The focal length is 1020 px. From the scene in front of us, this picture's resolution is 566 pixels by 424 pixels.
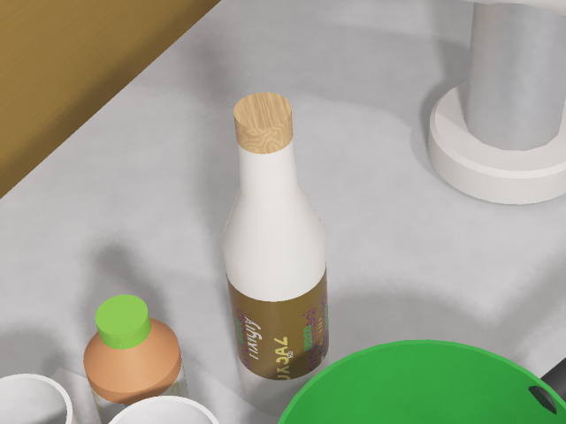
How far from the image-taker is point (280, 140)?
0.523m

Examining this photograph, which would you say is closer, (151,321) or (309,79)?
(151,321)

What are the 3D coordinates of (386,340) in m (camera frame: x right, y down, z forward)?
(0.071, 0.089, 0.704)

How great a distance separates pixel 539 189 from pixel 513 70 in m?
0.101

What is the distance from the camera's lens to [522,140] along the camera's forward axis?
2.555ft

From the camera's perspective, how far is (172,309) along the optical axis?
28.94 inches

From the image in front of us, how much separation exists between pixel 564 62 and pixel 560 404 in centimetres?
29.5

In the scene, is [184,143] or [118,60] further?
[118,60]

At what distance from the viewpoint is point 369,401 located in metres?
0.608

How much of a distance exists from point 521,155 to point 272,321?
11.31 inches

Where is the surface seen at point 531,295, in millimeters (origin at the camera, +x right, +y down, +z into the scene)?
(177, 60, 727)

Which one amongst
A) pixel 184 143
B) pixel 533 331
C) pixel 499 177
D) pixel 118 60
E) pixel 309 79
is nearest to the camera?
pixel 533 331

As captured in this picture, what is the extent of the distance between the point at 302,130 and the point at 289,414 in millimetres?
370

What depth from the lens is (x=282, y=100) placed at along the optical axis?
529 mm

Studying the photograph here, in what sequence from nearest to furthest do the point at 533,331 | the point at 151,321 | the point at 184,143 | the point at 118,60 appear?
the point at 151,321, the point at 533,331, the point at 184,143, the point at 118,60

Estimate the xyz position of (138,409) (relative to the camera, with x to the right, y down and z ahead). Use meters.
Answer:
(-0.081, 0.111, 0.569)

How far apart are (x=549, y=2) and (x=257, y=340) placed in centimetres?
30.0

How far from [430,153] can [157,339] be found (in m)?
0.330

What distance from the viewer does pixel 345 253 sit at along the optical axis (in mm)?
766

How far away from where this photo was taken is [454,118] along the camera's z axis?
2.685 ft

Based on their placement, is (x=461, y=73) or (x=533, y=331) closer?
(x=533, y=331)

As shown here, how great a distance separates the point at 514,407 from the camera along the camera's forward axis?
0.584m

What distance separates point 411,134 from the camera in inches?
33.91
